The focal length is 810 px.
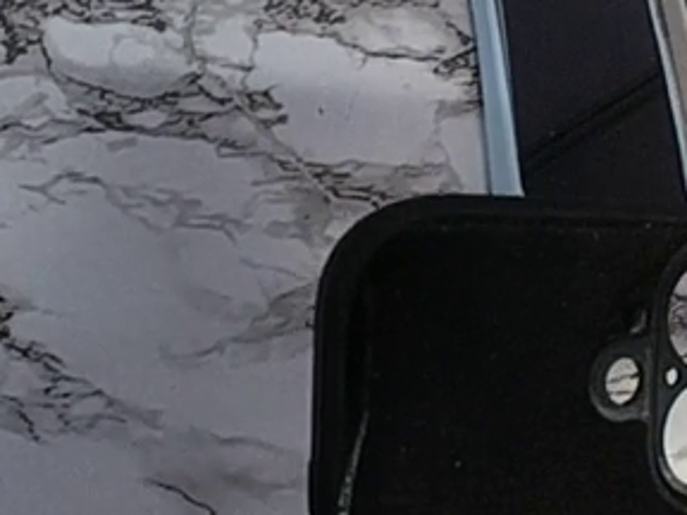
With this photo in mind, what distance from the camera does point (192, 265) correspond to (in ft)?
0.625

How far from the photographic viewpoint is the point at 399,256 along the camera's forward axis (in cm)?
9.7

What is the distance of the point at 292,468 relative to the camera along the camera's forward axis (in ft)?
0.598

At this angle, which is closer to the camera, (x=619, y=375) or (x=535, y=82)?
(x=619, y=375)

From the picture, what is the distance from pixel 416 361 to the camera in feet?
0.327

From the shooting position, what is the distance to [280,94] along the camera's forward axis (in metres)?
0.216

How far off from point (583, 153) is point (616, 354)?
142 millimetres

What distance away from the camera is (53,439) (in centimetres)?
16.4

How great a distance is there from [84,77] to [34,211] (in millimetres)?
39

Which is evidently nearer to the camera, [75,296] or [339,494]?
[339,494]

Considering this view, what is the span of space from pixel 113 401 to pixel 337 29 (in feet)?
0.412

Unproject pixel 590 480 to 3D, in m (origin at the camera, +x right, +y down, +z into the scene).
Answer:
(0.033, 0.031, 0.104)

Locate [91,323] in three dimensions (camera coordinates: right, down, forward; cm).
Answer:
(-5.7, 1.5, 17.6)

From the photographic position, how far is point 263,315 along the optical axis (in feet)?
0.632

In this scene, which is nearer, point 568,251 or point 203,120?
point 568,251

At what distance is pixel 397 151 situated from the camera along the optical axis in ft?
0.734

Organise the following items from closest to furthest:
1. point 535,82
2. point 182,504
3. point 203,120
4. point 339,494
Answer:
point 339,494 < point 182,504 < point 203,120 < point 535,82

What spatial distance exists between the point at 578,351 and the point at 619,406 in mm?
10

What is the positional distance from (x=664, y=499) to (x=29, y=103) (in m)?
0.165

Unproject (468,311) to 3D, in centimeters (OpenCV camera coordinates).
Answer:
(1.6, 0.7, 10.1)

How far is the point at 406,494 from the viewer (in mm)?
98

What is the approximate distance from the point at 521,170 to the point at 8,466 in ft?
0.504

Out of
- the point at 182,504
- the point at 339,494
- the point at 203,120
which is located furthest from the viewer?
the point at 203,120
